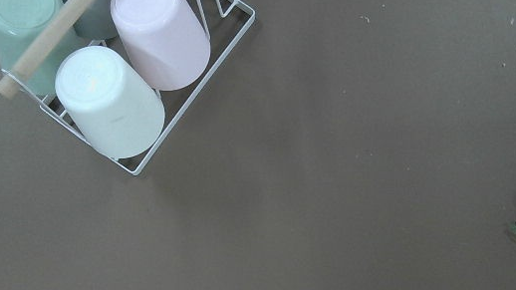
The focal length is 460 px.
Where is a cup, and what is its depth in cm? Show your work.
Pixel: (162, 35)
Opposite edges: (126, 49), (193, 12)
Span in pixels = sqrt((193 - 126)^2 + (49 - 12)^2) = 77 px
Physical span: about 6.3 cm
Depth = focal length * physical span / span in pixels = 460 * 6.3 / 77 = 37.6 cm
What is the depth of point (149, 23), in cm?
35.9
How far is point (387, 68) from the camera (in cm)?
51.4
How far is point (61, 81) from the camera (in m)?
0.353
